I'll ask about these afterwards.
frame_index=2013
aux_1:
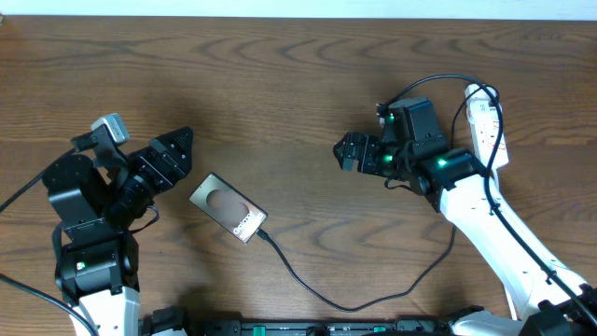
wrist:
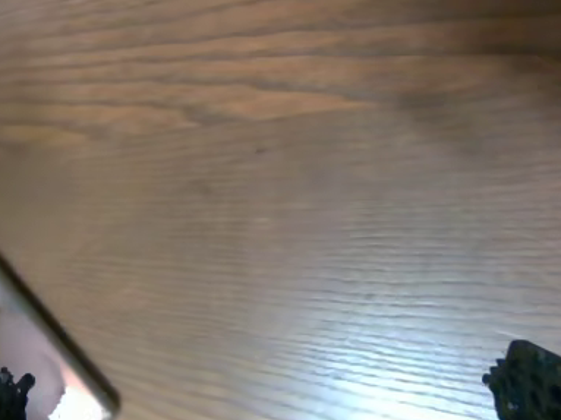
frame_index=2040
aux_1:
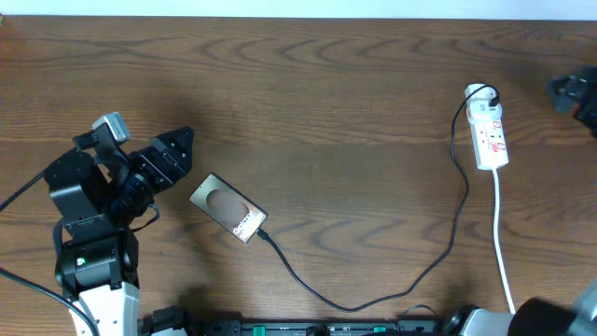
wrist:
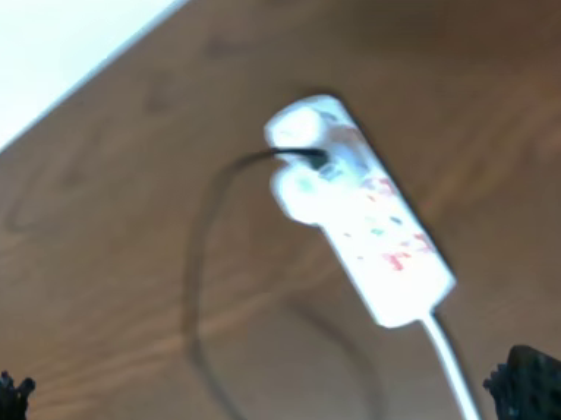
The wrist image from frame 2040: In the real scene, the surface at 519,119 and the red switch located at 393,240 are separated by 0.140 metres, point to point.
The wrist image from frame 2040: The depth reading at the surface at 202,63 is 0.512 metres.
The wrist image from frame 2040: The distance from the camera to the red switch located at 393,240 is 0.385 metres.
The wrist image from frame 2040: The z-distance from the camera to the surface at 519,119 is 0.396 metres.
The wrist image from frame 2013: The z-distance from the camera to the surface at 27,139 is 0.327 metres.
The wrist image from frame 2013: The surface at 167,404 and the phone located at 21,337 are 0.129 metres apart.
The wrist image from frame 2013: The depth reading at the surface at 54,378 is 0.307 metres.
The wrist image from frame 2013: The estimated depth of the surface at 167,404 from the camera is 0.278 metres.
